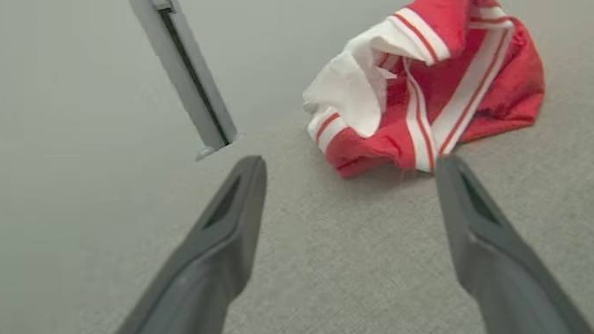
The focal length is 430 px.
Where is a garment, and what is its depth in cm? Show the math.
Position in the image: (430, 85)
Endpoints: (309, 135), (528, 33)
Size in the image = √((528 − 309)² + (135 − 33)²) = 242 px
Physical size ≈ 17.7 cm
Depth = focal length × physical size ÷ size in the image = 430 × 17.7 ÷ 242 = 31.5 cm
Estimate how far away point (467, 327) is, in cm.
19.9
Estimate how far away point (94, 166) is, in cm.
65.7
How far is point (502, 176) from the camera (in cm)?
27.5
